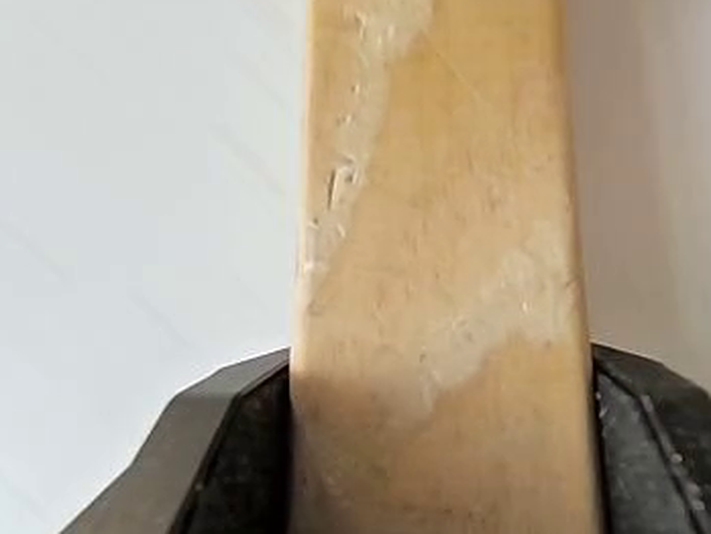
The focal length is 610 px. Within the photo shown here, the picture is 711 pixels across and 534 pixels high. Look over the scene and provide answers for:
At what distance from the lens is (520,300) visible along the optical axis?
0.077 meters

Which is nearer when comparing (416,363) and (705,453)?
(705,453)

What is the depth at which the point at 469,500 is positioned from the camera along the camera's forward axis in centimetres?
7.0

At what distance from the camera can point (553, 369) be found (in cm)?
7.3

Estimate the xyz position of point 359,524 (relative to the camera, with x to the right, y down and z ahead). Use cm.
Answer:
(0.0, 3.1, 7.2)

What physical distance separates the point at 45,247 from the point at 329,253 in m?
0.066

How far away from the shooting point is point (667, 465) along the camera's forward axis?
56 millimetres

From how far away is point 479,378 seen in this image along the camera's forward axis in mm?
74

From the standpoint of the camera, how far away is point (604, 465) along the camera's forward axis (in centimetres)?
7.0

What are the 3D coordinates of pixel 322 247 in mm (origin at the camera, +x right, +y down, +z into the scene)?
(-4, -2, 85)

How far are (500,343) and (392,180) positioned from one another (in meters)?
0.027

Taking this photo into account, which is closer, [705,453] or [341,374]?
[705,453]

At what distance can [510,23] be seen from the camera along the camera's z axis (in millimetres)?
89

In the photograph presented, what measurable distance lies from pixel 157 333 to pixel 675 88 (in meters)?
0.102

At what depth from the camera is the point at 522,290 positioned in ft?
0.253

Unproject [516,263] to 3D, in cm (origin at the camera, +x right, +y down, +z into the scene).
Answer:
(2.1, 0.0, 7.8)

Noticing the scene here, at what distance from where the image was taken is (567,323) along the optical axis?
0.075m

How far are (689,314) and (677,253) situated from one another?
0.035 feet

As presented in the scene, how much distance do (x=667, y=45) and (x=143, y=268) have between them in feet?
0.338

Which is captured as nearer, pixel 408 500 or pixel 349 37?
pixel 408 500
